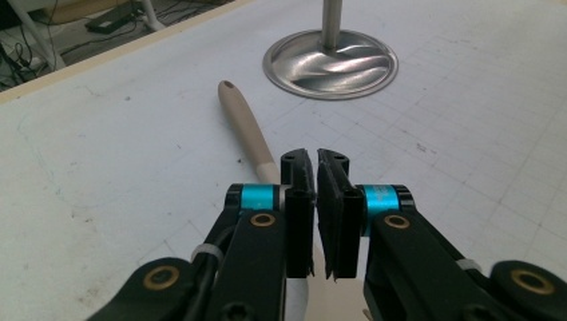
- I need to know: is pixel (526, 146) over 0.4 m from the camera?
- no
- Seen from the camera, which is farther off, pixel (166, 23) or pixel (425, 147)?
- Pixel (166, 23), by depth.
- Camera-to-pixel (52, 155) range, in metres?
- The camera is 0.242 m from pixel (52, 155).
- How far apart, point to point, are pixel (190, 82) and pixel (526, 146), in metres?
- Roughly 0.309 m.
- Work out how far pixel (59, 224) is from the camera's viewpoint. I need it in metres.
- Around 0.197 m.
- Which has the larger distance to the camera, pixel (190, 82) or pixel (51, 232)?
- pixel (190, 82)
